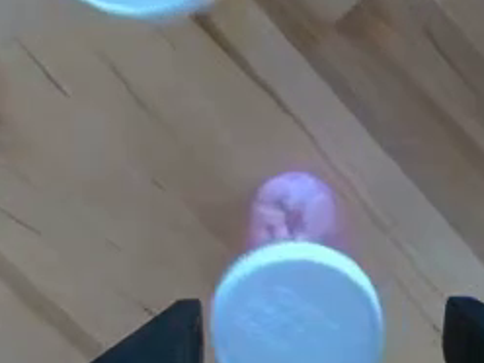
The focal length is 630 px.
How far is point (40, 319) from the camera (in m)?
0.164
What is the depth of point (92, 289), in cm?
16.1
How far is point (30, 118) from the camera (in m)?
0.148
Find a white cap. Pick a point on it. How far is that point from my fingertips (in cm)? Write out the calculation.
Where the fingertips would meet: at (338, 323), depth ≈ 10.9 cm
White cap: at (297, 311), depth ≈ 9.6 cm
Forward = object depth - fingertip depth = 9.6 - 10.9 = -1.3 cm
Right of the fingertips ≈ -0.7 cm
Down from the fingertips ≈ -0.4 cm
Distance = √(forward² + right² + down²) = √((-1.3)² + (-0.7)² + (-0.4)²) = 1.5 cm
